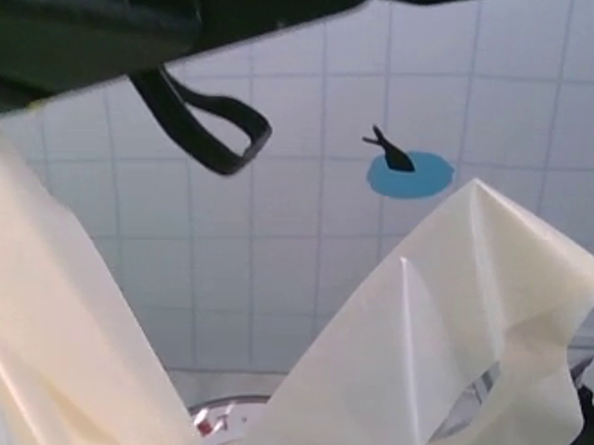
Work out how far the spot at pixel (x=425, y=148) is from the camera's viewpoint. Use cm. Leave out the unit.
72.4
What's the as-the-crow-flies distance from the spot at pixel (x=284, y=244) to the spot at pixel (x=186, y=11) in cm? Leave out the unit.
66.9
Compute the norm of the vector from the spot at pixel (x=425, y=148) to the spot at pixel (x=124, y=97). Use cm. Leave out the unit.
30.0
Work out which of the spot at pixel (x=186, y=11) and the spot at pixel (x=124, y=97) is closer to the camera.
spot at pixel (x=186, y=11)
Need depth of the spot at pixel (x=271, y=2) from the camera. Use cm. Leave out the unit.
9.6
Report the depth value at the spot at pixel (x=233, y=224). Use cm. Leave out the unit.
74.9
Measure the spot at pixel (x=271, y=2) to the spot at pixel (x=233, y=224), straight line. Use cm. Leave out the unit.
65.7
